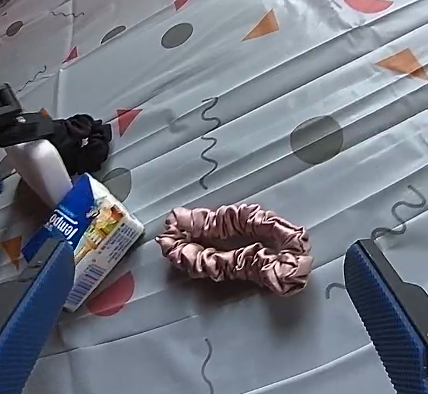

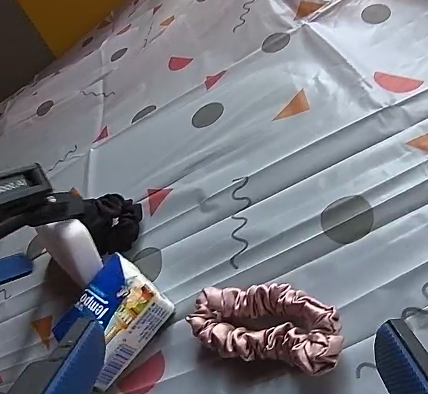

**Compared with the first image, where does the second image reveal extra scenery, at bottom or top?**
top

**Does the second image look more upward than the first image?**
yes

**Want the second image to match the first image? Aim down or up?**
down

